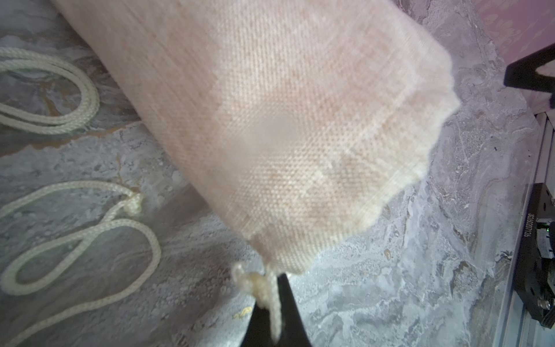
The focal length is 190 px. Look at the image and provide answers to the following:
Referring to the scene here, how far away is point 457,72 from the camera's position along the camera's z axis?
28.4 cm

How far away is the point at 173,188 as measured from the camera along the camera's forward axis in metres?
0.11

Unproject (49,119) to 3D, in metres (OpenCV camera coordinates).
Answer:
(-0.108, -0.023, 0.093)

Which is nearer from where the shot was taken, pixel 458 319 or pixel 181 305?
pixel 181 305

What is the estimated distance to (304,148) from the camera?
2.46 inches

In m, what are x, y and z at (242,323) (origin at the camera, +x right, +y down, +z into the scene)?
(-0.019, 0.083, 0.113)

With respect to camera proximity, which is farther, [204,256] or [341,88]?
[204,256]

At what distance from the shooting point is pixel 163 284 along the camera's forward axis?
0.333 ft

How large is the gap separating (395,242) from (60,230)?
22.5cm

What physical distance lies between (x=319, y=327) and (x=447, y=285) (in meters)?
0.15

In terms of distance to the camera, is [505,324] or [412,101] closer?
[412,101]

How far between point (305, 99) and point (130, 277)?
0.11 m

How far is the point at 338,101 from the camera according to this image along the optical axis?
64 millimetres

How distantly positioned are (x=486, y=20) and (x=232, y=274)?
65.6 centimetres

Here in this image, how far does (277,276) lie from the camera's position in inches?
3.37

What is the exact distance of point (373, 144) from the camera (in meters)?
0.06

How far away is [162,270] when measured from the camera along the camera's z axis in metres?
0.10

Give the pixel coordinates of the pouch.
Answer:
(285, 120)
